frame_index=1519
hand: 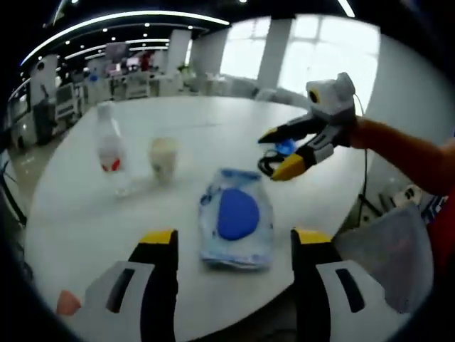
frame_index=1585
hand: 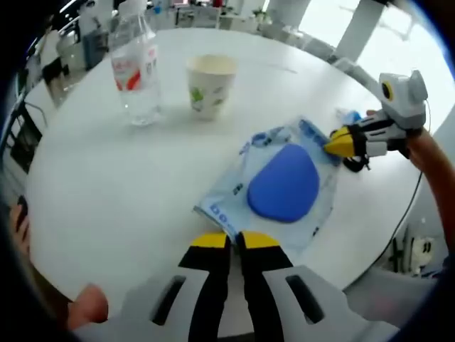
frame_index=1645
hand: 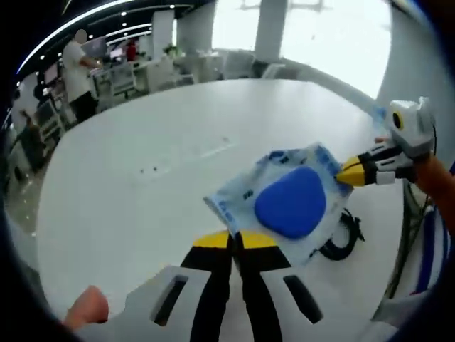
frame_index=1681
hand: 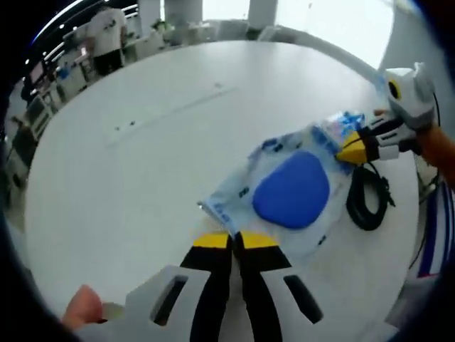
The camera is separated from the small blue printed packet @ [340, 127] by 22.7 centimetres.
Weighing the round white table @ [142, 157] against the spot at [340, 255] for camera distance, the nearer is the spot at [340, 255].
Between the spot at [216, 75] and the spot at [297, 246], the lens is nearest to the spot at [297, 246].
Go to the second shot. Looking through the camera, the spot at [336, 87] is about 48.4 centimetres away.
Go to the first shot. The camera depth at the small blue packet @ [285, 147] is 51.7 centimetres.
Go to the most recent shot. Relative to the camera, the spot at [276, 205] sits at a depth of 14.2 centimetres.
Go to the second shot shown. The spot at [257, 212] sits 13.7 centimetres from the camera.
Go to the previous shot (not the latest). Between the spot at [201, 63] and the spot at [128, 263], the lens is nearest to the spot at [128, 263].
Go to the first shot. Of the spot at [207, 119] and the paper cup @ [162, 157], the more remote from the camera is the spot at [207, 119].
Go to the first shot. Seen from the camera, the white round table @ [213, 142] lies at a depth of 47.5 centimetres.
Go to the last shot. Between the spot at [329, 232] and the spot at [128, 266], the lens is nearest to the spot at [128, 266].
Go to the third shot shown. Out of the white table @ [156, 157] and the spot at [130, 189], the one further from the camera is the white table @ [156, 157].
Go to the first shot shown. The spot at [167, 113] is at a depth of 64.9 centimetres.
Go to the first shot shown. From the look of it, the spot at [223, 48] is 360.6 centimetres from the camera.
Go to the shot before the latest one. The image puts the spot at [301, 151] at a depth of 20.5 centimetres.
